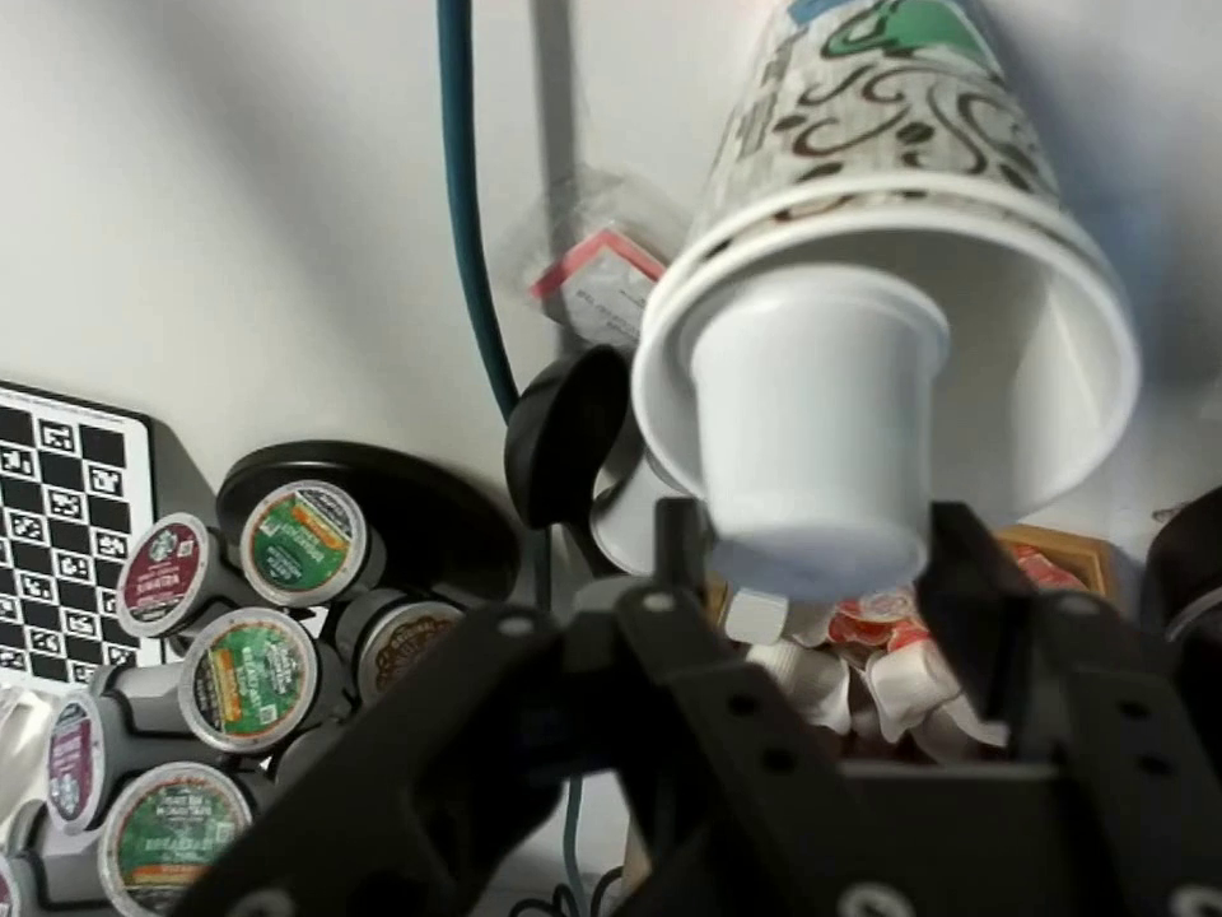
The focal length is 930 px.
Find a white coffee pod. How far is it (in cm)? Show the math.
Location: (816, 419)
Endpoints: (793, 600), (827, 265)
Size in pixels = √((827 - 793)² + (600 - 265)²) = 337 px
Physical size ≈ 5.8 cm
Distance from the camera = focal length × physical size / size in pixels = 930 × 5.8 / 337 = 16.0 cm
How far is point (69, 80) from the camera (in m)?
0.288
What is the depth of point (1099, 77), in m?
0.240
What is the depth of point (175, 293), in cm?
35.5
